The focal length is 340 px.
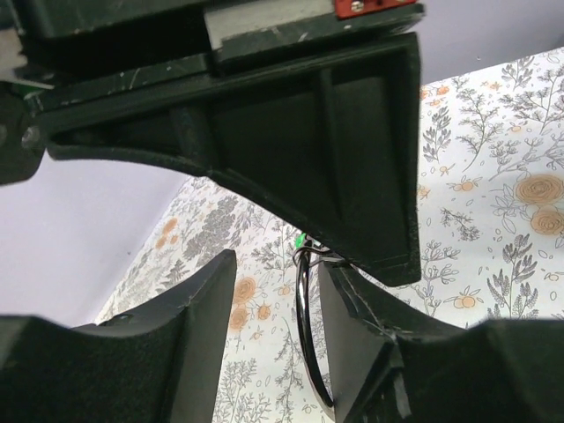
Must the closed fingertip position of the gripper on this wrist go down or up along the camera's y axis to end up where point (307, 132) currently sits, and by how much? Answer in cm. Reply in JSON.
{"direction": "up", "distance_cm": 4.3}

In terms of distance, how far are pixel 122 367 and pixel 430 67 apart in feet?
2.08

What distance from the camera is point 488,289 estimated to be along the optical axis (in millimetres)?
301

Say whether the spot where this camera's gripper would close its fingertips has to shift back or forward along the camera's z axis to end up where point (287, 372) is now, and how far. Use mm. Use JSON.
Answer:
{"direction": "forward", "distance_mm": 204}

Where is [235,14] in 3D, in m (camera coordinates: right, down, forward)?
(-0.011, -0.044, 0.075)

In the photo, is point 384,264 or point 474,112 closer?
point 384,264

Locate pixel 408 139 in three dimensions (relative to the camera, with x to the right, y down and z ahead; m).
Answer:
(0.035, -0.021, 0.095)

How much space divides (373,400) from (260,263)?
1.369 ft

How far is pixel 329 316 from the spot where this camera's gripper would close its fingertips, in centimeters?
3.5

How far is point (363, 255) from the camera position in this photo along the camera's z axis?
0.372 ft

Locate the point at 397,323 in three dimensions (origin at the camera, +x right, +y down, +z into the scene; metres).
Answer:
(0.024, 0.023, 0.073)

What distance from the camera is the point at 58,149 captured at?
0.284ft

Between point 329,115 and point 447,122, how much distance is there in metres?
0.43

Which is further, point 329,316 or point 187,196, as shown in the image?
point 187,196

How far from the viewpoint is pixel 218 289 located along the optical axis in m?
0.11

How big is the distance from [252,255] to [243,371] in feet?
0.55

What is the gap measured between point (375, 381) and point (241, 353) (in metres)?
0.37

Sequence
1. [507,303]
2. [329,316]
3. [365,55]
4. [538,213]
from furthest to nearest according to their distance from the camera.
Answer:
[538,213] → [507,303] → [329,316] → [365,55]

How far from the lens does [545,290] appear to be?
27.7cm

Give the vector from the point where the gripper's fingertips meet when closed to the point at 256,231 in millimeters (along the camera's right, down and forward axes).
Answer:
(-40, 5, 384)

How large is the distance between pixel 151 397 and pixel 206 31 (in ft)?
0.27

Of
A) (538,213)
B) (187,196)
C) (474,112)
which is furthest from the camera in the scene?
(187,196)

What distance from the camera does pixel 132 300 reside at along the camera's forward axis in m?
0.60

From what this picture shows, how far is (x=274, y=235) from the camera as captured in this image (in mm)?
503

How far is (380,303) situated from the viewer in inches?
3.47

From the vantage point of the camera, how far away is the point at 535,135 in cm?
37.4

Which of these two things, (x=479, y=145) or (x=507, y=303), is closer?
(x=507, y=303)
